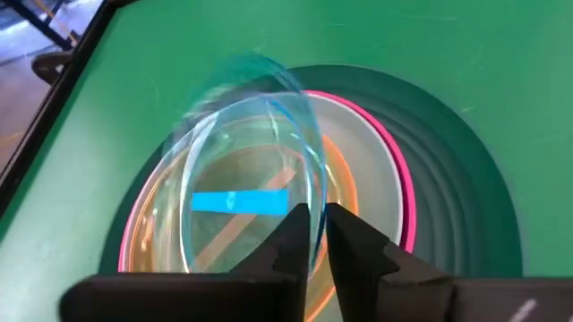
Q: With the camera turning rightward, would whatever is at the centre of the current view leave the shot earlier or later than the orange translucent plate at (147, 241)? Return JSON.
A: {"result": "later"}
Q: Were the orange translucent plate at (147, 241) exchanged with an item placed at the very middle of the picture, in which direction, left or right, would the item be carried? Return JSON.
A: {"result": "left"}
